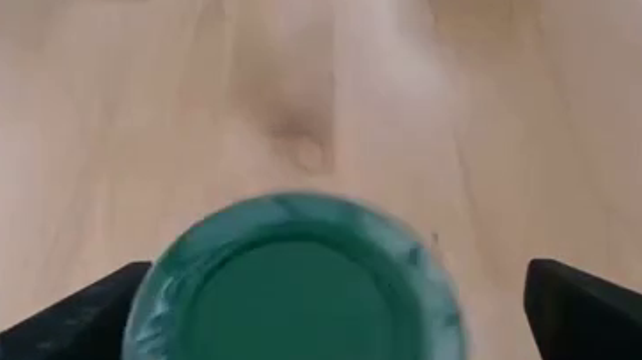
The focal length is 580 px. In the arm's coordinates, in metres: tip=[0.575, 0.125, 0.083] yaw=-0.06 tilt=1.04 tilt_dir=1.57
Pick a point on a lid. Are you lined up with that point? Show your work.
Lid: at (289, 350)
Where the gripper would land if lowered vertically: (342, 284)
Gap right in the picture ≈ -0.008 m
Gap up in the picture ≈ -0.024 m
Picture right, in the arm's axes = (cos(yaw), sin(yaw)) = (cos(-0.06), sin(-0.06)) = (0.998, -0.060)
Picture up, in the arm's axes = (-sin(yaw), cos(yaw)) = (0.060, 0.998)
Move = gap right * picture right + gap up * picture up = -0.008 * (0.998, -0.060) + (-0.024) * (0.060, 0.998) = (-0.009, -0.023) m
New position = tip + move = (0.575, 0.125) + (-0.009, -0.023) = (0.566, 0.102) m
Distance to move = sqrt((-0.009)^2 + (-0.023)^2) = 0.025 m
Lined up (within 0.02 m)? 0.025 >= 0.02, so no
